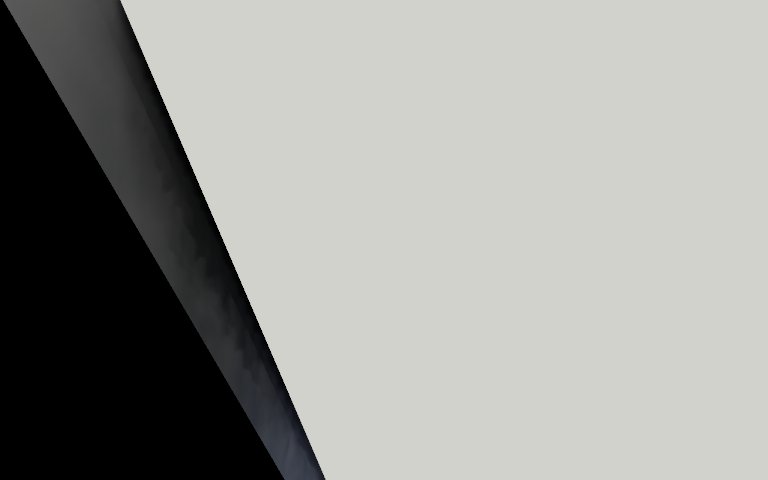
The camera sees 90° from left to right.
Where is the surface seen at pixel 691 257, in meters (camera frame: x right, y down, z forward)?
(0.147, 0.008, 0.183)

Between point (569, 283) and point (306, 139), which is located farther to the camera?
point (569, 283)

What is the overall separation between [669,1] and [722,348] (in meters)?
0.200

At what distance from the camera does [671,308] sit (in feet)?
0.671

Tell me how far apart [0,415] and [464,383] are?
0.961 feet

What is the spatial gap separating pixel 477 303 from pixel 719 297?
122 mm

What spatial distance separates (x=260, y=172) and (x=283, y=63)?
0.160 ft

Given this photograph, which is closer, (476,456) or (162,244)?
(162,244)

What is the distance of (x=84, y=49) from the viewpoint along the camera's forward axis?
117mm

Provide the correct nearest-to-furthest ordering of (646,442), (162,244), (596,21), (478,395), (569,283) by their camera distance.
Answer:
1. (596,21)
2. (162,244)
3. (569,283)
4. (478,395)
5. (646,442)

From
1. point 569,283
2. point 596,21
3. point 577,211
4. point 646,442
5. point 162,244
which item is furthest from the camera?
point 646,442

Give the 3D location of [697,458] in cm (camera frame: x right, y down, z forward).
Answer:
(24.8, 17.3, 30.3)

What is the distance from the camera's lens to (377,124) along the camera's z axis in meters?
0.153

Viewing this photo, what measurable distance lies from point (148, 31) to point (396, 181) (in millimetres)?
107

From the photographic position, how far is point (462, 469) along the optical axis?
0.343 metres

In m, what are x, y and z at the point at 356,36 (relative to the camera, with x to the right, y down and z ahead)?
(-0.010, -0.071, 0.134)

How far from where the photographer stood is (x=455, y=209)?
6.90 inches

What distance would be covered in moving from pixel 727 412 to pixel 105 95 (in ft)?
1.276

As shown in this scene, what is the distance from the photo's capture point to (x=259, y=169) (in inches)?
6.66

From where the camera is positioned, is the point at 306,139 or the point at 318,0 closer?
the point at 318,0

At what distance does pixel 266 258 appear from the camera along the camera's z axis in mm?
201

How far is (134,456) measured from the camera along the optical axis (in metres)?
0.262

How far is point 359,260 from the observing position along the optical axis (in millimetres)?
198
